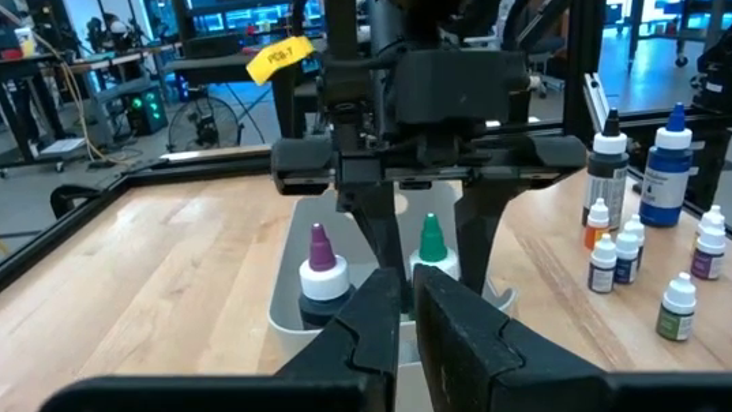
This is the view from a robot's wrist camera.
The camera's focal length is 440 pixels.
Depth of the surface at (657, 401) from the viewer in millimetres? Just the number.
36
Would you say the surface at (689, 259) is behind the surface at (241, 41), depth-wise, from the camera's view?
No
Estimate the camera's range to the surface at (62, 127). Answer in millimetres. Just the number.
3812
Is the surface at (490, 358) or the surface at (698, 183) the nearer one?
surface at (490, 358)
Estimate depth: the surface at (42, 310). Answer in millimetres. Just the number.
417
I'd like to know the distance between the surface at (657, 401) and the surface at (42, 310). Answer in millimetres. Just the number.
513
